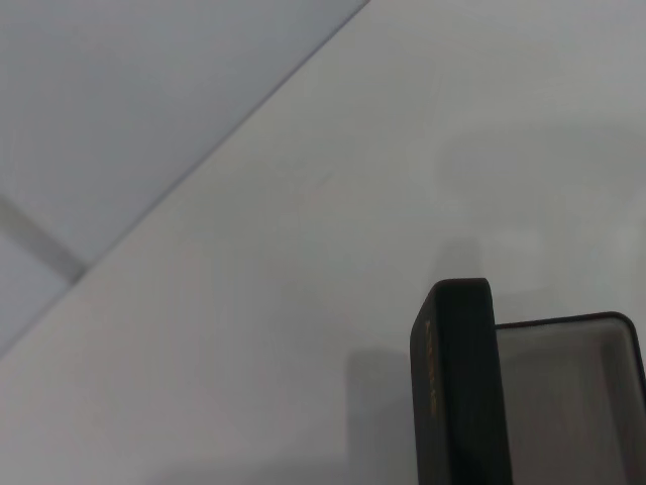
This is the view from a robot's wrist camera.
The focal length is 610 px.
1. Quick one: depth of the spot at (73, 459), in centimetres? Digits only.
30.4
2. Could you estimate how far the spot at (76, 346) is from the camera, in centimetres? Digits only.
33.1
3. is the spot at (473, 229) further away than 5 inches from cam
Yep
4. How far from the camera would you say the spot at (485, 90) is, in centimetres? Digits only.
35.1
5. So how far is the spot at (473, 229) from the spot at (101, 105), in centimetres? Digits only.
19.3
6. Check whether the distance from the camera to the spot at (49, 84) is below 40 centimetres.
Yep
